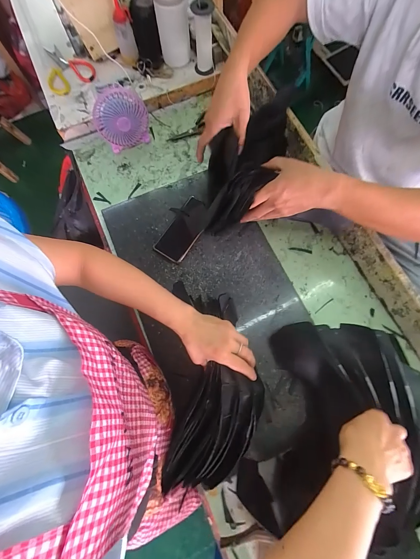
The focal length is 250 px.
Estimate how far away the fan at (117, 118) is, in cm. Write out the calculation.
Edge pixels: (115, 83), (115, 152)
Real size across the line of sight ≈ 17.9 cm
Apparent size = 152 − 83 = 69 px
Distance = focal length × real size ÷ apparent size = 250 × 17.9 ÷ 69 = 64.9 cm
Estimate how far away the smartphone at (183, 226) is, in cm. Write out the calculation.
Edge pixels: (198, 199), (166, 258)
Real size across the line of sight ≈ 15.8 cm
Apparent size = √((198 − 166)² + (258 − 199)²) = 67 px
Distance = focal length × real size ÷ apparent size = 250 × 15.8 ÷ 67 = 59.0 cm
